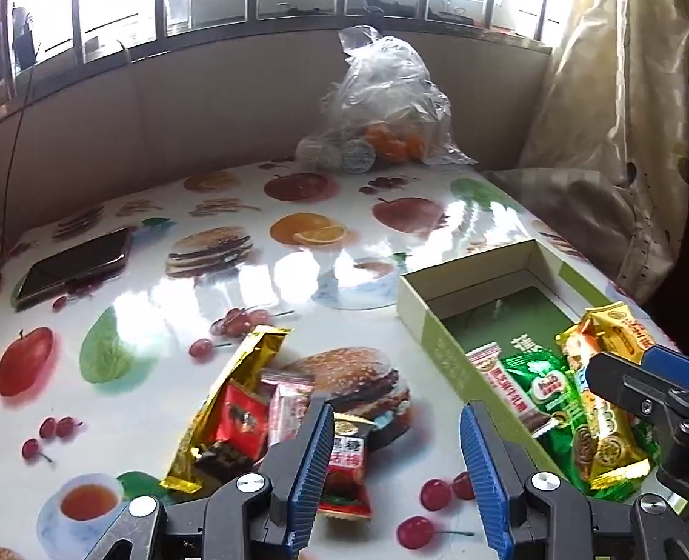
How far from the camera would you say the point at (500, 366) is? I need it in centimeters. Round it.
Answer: Around 22 centimeters
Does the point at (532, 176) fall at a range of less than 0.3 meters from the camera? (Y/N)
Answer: N
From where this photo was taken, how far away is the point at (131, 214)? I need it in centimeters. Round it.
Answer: Around 44 centimeters
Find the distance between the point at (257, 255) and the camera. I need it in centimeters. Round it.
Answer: Around 35 centimeters
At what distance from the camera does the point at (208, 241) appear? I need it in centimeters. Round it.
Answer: Around 38 centimeters
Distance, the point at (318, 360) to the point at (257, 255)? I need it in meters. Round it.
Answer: Around 0.14 meters
